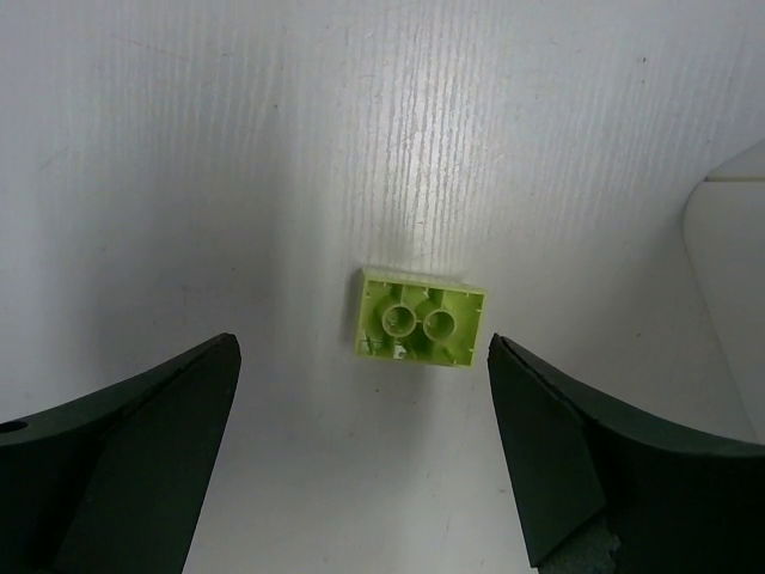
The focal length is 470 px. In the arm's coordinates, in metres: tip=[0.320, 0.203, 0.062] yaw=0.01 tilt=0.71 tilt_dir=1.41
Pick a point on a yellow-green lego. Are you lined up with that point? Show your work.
Yellow-green lego: at (415, 317)
Going straight down, the gripper lands at: (355, 323)
Gap right in the picture ~ 0.023 m
Gap up in the picture ~ 0.003 m
Picture right, in the arm's axes = (cos(yaw), sin(yaw)) = (cos(0.01), sin(0.01)) = (1.000, 0.010)
Picture up, in the arm's axes = (-sin(yaw), cos(yaw)) = (-0.010, 1.000)
Move = gap right * picture right + gap up * picture up = 0.023 * (1.000, 0.010) + 0.003 * (-0.010, 1.000) = (0.023, 0.003) m
Goal = tip + move = (0.320, 0.203) + (0.023, 0.003) = (0.343, 0.206) m
Length of the move = sqrt(0.023**2 + 0.003**2) = 0.023 m
Lined up (within 0.02 m)? 0.023 >= 0.02, so no
